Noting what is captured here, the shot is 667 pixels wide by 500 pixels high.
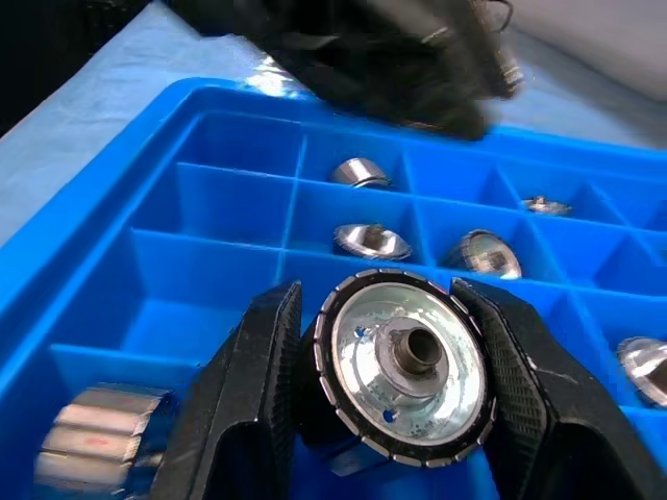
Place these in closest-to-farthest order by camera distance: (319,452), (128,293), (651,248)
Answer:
(319,452) < (128,293) < (651,248)

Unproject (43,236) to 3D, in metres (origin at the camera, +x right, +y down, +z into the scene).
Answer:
(-0.073, -0.004, 0.104)

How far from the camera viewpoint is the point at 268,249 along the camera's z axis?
0.132 m

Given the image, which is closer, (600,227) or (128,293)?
(128,293)

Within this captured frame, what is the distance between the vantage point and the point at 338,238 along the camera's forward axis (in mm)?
170

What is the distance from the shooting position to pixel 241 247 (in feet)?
0.432

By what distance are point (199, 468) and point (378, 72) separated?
0.071 meters

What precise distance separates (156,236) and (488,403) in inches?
4.17

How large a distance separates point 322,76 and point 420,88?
0.067ft

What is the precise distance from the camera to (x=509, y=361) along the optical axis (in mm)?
72

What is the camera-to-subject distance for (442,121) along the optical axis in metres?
0.077

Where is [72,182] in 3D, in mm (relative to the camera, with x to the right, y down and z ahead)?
(-79, -21, 125)

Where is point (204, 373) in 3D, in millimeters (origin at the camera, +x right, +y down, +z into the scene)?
(-20, 20, 67)

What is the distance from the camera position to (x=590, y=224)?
17.9 cm

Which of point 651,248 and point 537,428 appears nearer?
point 537,428

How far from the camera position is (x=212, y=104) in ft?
0.631

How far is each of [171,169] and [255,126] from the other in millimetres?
50

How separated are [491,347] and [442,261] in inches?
4.03

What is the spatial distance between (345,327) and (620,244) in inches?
6.51

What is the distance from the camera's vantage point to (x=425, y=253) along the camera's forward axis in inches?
6.19

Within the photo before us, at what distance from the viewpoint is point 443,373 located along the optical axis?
0.247ft

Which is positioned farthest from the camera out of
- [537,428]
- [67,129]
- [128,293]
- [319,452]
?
[67,129]
